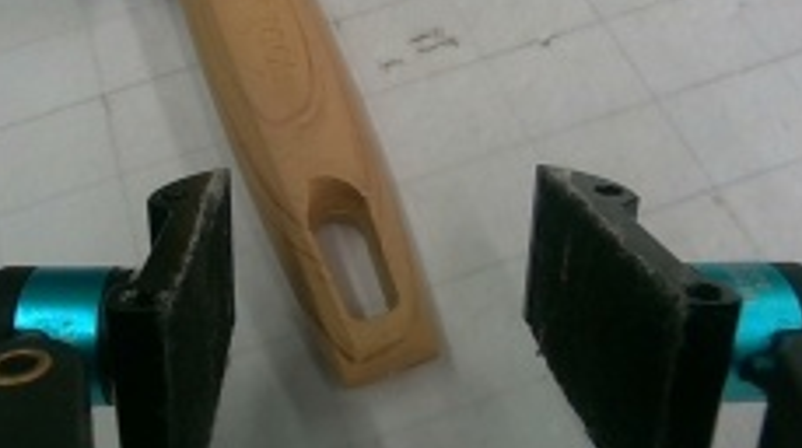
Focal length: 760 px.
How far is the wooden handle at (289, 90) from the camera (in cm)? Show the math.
Physical size ~ 2.2 cm
Edge pixels: (221, 118), (344, 68)
Apparent size = sqrt((344 - 221)**2 + (118 - 68)**2) = 133 px
Depth = focal length * physical size / apparent size = 760 * 2.2 / 133 = 12.6 cm
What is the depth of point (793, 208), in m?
0.122
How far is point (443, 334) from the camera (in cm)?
11.9
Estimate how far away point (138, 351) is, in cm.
6.7
